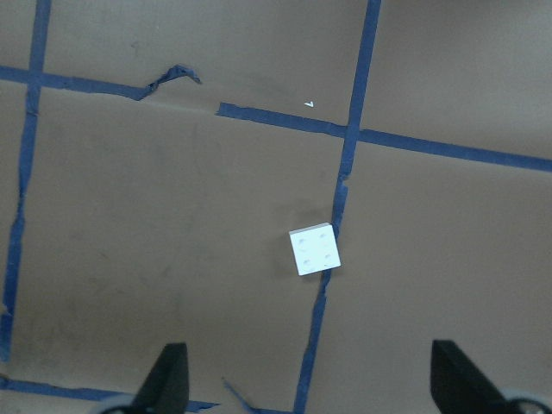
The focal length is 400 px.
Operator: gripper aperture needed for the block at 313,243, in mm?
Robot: Roughly 31 mm.
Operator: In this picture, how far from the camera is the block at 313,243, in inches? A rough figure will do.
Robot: 12 in, roughly.
